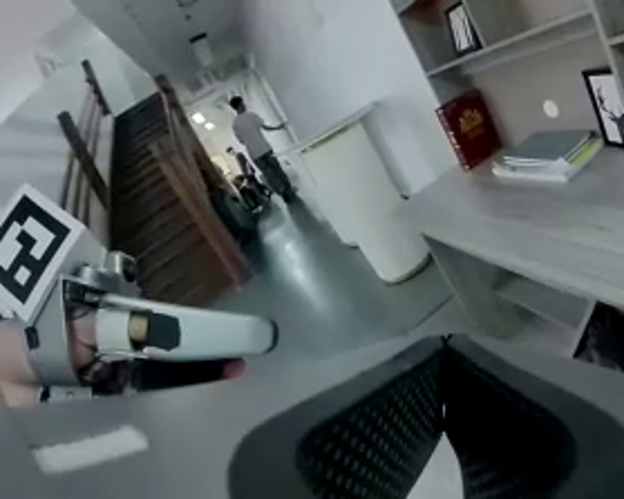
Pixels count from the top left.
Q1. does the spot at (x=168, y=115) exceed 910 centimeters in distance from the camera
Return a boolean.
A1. False

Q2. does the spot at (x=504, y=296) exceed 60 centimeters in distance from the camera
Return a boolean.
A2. True

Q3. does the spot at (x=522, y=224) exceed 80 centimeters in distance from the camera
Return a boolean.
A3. False

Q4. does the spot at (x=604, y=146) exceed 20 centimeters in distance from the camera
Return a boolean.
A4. True

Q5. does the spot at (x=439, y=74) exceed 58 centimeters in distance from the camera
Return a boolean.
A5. True

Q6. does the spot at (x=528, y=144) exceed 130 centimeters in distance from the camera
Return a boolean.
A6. False

